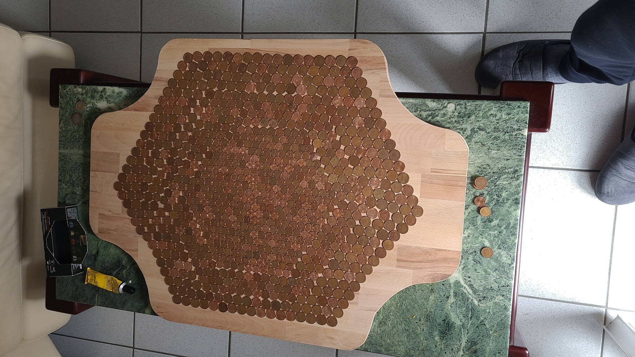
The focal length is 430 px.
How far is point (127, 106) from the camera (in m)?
0.86
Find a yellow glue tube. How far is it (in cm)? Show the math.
Location: (107, 282)
Opposite edges: (86, 274), (134, 291)
Apparent size = sqrt((134 - 86)^2 + (291 - 274)^2) = 51 px
Actual size ≈ 10.4 cm
Depth = focal length * actual size / apparent size = 430 * 10.4 / 51 = 87.7 cm
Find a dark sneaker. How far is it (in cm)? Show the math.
Location: (522, 62)
Opposite edges: (475, 71), (567, 52)
Apparent size = sqrt((567 - 475)^2 + (71 - 52)^2) = 94 px
Actual size ≈ 22.1 cm
Depth = focal length * actual size / apparent size = 430 * 22.1 / 94 = 101.1 cm
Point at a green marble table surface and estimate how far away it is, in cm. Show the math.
Location: (412, 307)
Opposite edges: (59, 193), (513, 250)
Apparent size = sqrt((513 - 59)^2 + (250 - 193)^2) = 458 px
Actual size ≈ 82.0 cm
Depth = focal length * actual size / apparent size = 430 * 82.0 / 458 = 77.0 cm
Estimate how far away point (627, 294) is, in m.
1.07
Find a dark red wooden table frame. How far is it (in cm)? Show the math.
Location: (507, 91)
Opposite edges: (50, 102), (526, 163)
Apparent size = sqrt((526 - 50)^2 + (163 - 102)^2) = 480 px
Actual size ≈ 87.0 cm
Depth = focal length * actual size / apparent size = 430 * 87.0 / 480 = 77.9 cm
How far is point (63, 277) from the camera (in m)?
0.92
